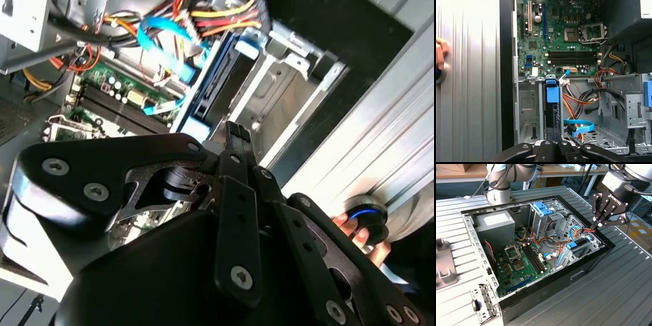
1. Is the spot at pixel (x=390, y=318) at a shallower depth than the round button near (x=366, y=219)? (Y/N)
Y
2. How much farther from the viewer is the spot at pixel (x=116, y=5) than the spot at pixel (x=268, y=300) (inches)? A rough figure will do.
10 in
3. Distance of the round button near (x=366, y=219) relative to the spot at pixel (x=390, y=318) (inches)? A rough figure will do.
15 in
